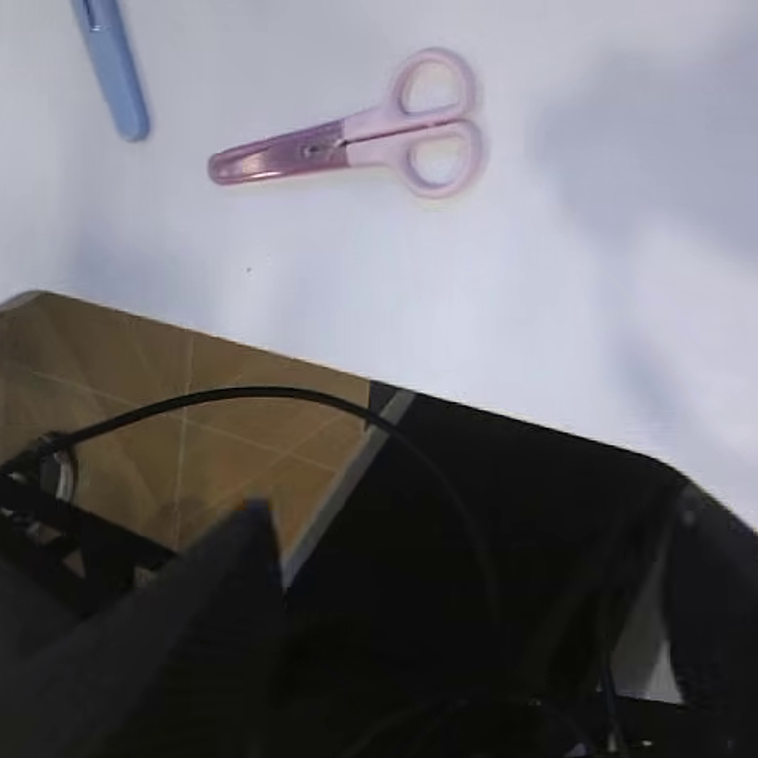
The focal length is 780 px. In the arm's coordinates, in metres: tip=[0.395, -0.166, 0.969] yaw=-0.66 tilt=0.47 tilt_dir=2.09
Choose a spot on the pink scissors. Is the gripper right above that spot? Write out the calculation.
Pink scissors: at (351, 141)
Where the gripper would land: (668, 310)
Offset right in the image ≈ -0.128 m
Offset up in the image ≈ 0.057 m
Image right, in the arm's axes = (cos(yaw), sin(yaw)) = (cos(-0.66), sin(-0.66)) = (0.790, -0.613)
Image up, in the arm's axes = (-sin(yaw), cos(yaw)) = (0.613, 0.790)
Move = offset right · image right + offset up · image up = -0.128 · (0.790, -0.613) + 0.057 · (0.613, 0.790) = (-0.066, 0.123) m
Goal = tip + move = (0.395, -0.166) + (-0.066, 0.123) = (0.329, -0.043) m
Length of the move = √((-0.066)² + 0.123²) = 0.140 m
Lined up (within 0.02 m)? 0.140 ≥ 0.02, so no
